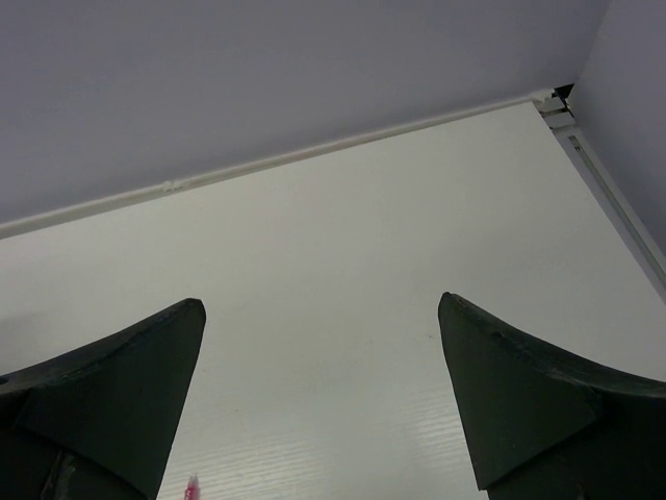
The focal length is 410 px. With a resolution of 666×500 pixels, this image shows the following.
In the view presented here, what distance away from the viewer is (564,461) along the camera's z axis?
6.9 centimetres

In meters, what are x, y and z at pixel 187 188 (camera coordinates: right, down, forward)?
(-0.195, -0.086, 0.543)

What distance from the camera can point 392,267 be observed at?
0.44 m

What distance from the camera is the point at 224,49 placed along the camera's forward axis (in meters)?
0.41

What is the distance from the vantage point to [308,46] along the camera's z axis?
43.1 centimetres

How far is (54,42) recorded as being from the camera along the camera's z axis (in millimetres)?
374

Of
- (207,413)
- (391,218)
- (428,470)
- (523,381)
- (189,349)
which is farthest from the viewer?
(391,218)

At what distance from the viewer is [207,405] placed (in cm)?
39.7

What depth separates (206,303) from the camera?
452 mm

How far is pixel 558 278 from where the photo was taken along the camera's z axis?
0.41 m

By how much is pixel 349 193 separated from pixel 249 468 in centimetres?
31.1

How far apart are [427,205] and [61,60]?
0.40m

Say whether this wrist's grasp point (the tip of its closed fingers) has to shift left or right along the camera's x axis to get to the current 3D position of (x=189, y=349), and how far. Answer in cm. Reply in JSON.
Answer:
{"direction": "left", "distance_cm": 4.3}

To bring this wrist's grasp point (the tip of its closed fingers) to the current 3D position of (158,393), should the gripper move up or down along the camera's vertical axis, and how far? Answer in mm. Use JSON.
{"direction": "down", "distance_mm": 19}

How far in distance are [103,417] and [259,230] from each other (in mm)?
410

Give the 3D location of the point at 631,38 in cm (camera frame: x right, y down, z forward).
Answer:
(32.3, -23.4, 44.3)

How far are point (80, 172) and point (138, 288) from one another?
174 millimetres

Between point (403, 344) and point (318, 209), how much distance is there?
18.9 centimetres

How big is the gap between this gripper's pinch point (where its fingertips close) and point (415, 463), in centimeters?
26.7

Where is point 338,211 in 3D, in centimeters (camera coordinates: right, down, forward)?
(0.4, -4.8, 48.7)

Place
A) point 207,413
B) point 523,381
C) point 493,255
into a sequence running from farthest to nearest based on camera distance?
point 493,255
point 207,413
point 523,381

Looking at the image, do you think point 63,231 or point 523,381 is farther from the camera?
point 63,231

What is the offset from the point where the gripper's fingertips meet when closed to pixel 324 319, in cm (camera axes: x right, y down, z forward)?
(-0.6, 4.9, 27.5)

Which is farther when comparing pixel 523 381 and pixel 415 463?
pixel 415 463

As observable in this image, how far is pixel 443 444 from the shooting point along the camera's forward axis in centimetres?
35.3

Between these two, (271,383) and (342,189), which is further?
(342,189)
